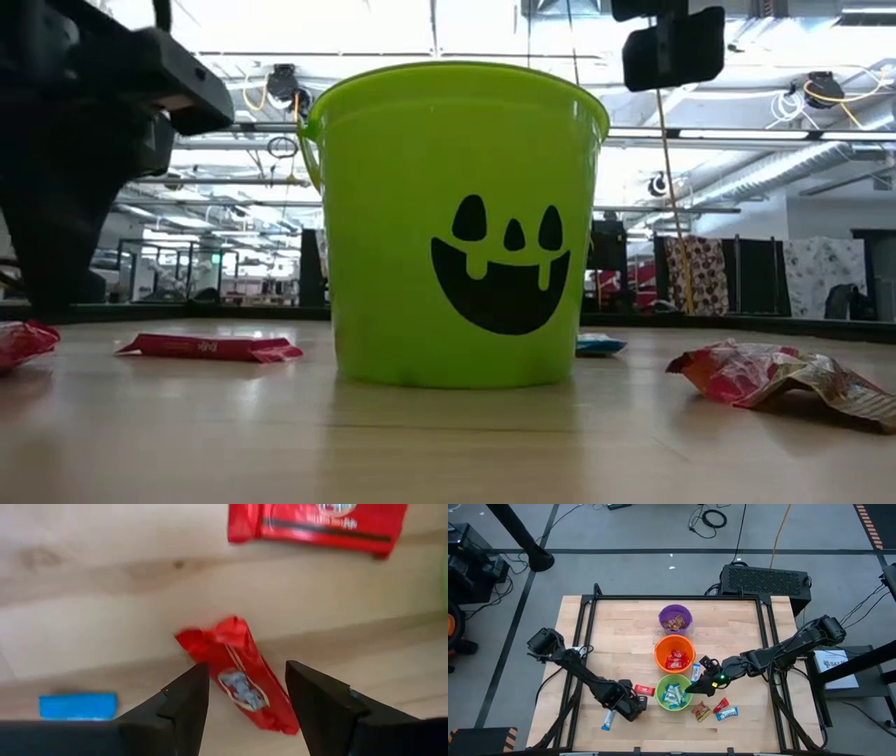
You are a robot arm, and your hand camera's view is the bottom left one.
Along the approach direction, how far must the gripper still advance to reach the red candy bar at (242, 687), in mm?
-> 11 mm
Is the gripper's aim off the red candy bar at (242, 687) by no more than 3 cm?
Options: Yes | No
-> Yes
